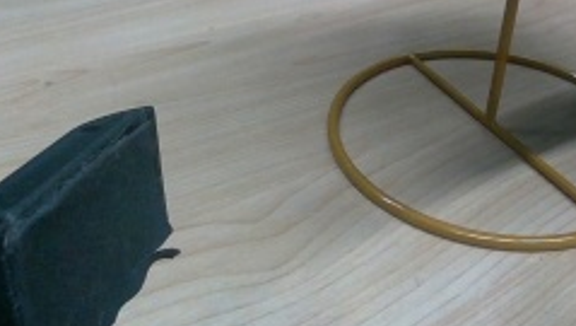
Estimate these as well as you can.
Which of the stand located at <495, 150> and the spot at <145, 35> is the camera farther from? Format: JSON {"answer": "spot at <145, 35>"}
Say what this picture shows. A gold-coloured metal stand with a ring-shaped base rests on a pale wood-grain surface, with a dark, worn-looking object at the left edge.
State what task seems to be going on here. The camera may be approaching the metal stand, but the exact task isn't clear from this photo.
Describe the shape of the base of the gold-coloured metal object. It is a circular ring with a straight bar running across it.
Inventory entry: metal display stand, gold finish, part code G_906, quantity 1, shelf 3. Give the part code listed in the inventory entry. G_906
